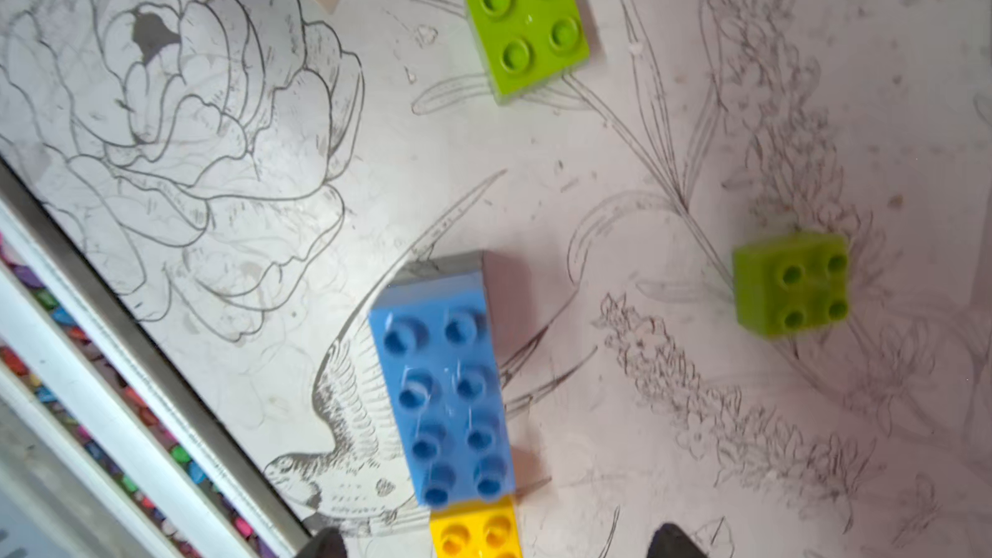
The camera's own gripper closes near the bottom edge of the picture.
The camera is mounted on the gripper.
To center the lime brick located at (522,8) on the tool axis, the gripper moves 0.6 cm to the right and 10.8 cm up.
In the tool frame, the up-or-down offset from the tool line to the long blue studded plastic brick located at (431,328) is 3.4 cm up.
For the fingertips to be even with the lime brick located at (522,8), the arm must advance 9.3 cm.
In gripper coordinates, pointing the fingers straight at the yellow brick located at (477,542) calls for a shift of 0.9 cm to the left and 5.5 cm down.
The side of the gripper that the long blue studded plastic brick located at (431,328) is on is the left.
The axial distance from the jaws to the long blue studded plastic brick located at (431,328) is 3.6 cm.
